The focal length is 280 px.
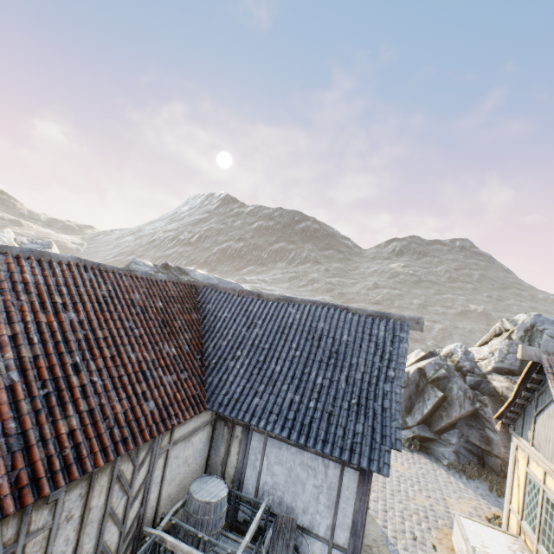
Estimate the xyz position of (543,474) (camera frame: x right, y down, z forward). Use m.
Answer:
(6.81, 5.06, 7.09)

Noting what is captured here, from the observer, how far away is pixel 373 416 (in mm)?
6168

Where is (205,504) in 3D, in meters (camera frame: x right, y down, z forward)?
(-1.59, 5.05, 6.16)

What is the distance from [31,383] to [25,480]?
130 cm

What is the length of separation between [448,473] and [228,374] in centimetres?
1108

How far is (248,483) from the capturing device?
7.23 m

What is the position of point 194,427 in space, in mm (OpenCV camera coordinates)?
(-2023, 3675, 6777)

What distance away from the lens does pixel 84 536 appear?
4.37 m

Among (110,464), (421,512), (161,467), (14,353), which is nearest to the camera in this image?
(14,353)

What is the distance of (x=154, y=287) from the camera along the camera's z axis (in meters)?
8.34

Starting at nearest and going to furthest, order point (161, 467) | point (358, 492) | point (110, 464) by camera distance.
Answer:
point (110, 464) < point (161, 467) < point (358, 492)

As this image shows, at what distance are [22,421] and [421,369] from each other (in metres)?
16.5

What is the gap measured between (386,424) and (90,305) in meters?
6.91

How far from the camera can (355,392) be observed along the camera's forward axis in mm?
6637

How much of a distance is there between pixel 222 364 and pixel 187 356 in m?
1.01

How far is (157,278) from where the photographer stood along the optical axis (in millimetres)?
8719

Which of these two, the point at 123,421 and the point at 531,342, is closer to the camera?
the point at 123,421

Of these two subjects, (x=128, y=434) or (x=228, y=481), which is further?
(x=228, y=481)

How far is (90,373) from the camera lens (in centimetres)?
504

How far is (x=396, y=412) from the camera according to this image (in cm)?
614

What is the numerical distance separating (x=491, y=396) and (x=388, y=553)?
31.3 feet

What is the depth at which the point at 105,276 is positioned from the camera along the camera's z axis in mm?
6848

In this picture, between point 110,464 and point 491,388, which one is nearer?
point 110,464
